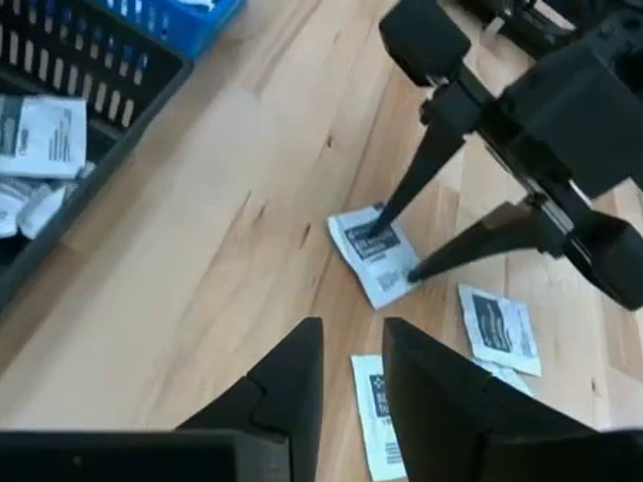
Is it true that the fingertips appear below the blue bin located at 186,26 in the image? Yes.
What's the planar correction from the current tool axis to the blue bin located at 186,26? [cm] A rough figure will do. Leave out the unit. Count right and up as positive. (-7, +9)
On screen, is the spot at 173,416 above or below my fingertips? Below.
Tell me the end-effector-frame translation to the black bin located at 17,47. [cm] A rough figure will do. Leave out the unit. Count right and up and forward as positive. (-14, +8, +13)
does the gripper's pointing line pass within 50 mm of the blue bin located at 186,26 No.
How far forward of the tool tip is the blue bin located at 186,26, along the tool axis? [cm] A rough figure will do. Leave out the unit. 14
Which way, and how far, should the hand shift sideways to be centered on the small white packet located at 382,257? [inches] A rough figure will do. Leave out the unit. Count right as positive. +1
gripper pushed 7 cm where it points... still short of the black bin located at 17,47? Yes.
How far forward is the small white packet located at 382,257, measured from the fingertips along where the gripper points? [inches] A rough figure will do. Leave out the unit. 6
